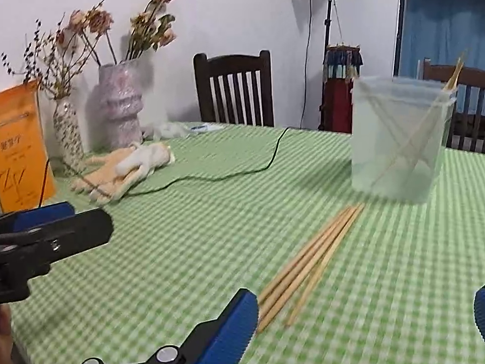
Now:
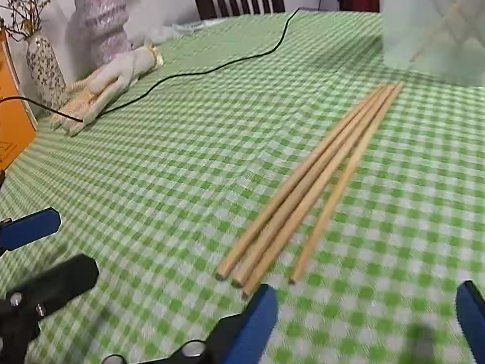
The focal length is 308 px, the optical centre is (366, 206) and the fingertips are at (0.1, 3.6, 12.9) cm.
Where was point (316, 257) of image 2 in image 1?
[294, 326]
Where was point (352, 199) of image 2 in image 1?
[320, 292]
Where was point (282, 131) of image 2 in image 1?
[276, 238]
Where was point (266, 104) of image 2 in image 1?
[265, 215]
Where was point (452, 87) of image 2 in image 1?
[401, 206]
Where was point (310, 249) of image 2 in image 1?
[291, 322]
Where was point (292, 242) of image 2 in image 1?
[279, 316]
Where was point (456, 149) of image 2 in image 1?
[396, 254]
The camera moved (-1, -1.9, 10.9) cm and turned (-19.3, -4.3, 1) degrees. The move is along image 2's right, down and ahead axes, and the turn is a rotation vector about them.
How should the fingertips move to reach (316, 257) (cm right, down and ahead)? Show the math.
In image 1: (294, 326)
Lens distortion: too large to triangulate
Depth by eye: about 16.3 cm
Right of the camera = (x - centre x) * depth / focal length = (316 - 366) * 16.3 / 308 = -2.6 cm
Down from the camera = (y - centre y) * depth / focal length = (257 - 206) * 16.3 / 308 = 2.7 cm
From the fingertips = (right, down, depth) - fingertips = (-2.6, 2.7, 16.3) - (0.1, 3.6, 12.9) = (-2.7, -0.9, 3.4) cm
If I closed now, would that point be between the fingertips? no
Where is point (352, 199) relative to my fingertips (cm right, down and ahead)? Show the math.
In image 1: (320, 292)
Lens distortion: too large to triangulate
Depth by eye: about 19.2 cm
Right of the camera = (x - centre x) * depth / focal length = (352 - 366) * 19.2 / 308 = -0.9 cm
Down from the camera = (y - centre y) * depth / focal length = (199 - 206) * 19.2 / 308 = -0.4 cm
From the fingertips = (right, down, depth) - fingertips = (-0.9, -0.4, 19.2) - (0.1, 3.6, 12.9) = (-1.0, -4.0, 6.3) cm
If I closed now, would that point be between the fingertips? no
